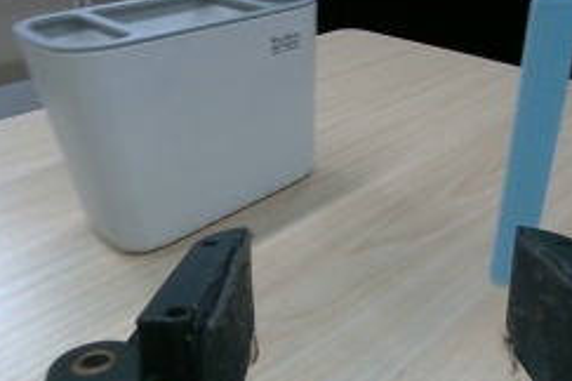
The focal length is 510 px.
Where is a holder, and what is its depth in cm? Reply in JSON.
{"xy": [173, 111], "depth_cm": 24.6}
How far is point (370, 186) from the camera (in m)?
0.34
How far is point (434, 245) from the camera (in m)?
0.29
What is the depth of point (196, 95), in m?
0.25
